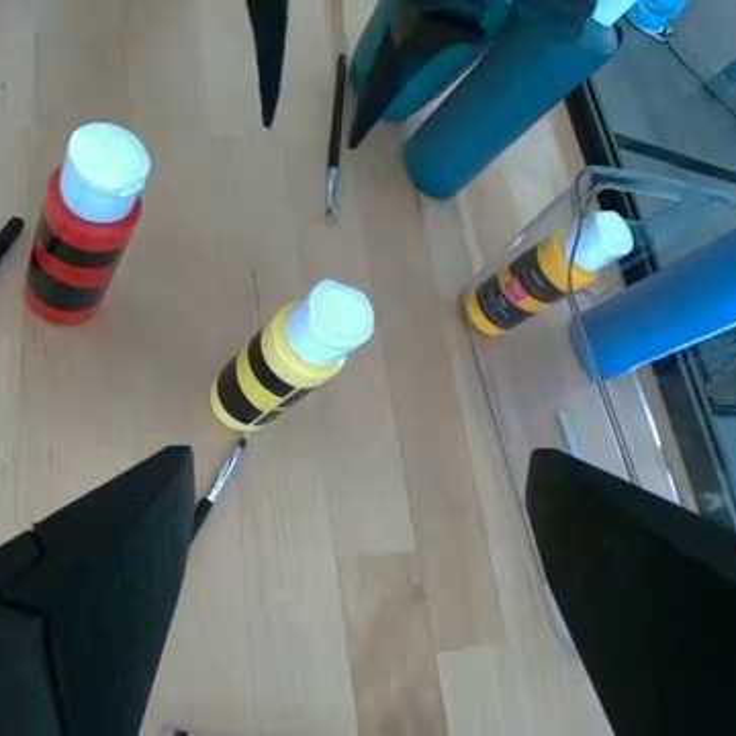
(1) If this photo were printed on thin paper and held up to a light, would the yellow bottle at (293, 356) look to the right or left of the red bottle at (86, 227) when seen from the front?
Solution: Right
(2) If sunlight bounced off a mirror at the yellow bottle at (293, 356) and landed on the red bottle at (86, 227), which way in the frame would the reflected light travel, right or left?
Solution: Left
